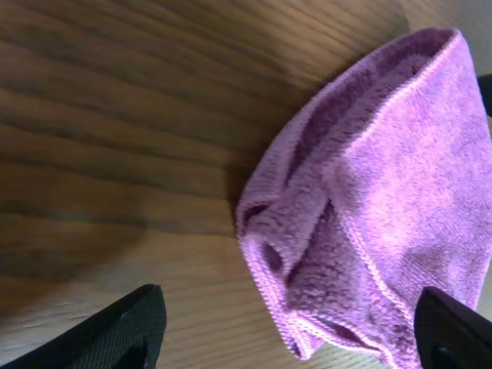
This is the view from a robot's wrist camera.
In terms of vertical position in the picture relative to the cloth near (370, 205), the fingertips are further down.
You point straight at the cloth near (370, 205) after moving 3.3 cm to the right and 0.8 cm up.
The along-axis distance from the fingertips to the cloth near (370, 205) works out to 4.3 cm.
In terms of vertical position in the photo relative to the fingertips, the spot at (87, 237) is further up.
